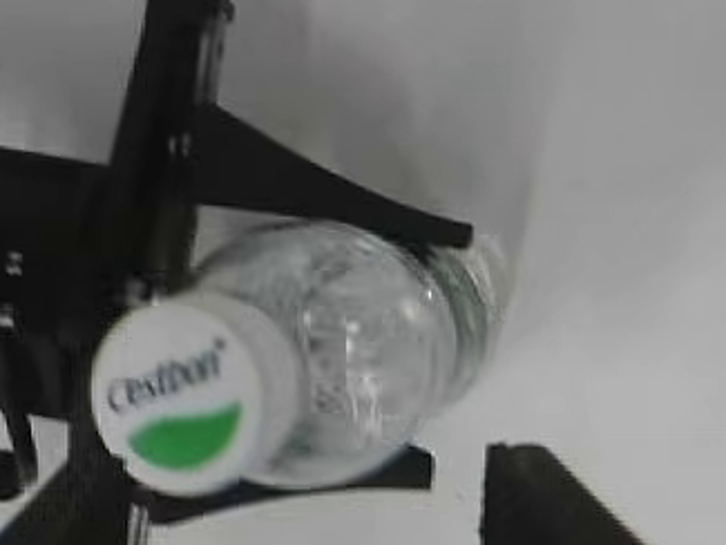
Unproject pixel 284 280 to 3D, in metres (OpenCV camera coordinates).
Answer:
(-0.016, 0.002, 0.227)

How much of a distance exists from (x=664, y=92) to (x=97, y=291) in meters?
0.174

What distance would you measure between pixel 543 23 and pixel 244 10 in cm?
9.5

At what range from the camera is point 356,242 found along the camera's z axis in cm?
24.2

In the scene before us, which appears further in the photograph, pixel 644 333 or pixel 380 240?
pixel 644 333

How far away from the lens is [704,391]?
1.061ft

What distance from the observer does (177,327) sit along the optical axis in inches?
6.72

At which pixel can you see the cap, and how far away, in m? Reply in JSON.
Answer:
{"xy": [182, 403], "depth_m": 0.170}

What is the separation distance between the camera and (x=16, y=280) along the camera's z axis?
24.2 centimetres

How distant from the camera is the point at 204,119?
0.864 feet

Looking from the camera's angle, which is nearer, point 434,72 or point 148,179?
point 148,179

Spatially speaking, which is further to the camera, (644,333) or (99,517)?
(644,333)

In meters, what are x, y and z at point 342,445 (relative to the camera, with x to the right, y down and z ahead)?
(-0.004, 0.036, 0.229)

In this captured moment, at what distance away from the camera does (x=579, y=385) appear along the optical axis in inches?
13.12

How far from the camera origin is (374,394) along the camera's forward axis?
22.9 centimetres

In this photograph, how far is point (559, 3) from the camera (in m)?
0.327

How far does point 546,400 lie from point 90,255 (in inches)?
6.07

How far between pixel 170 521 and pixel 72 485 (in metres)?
0.169
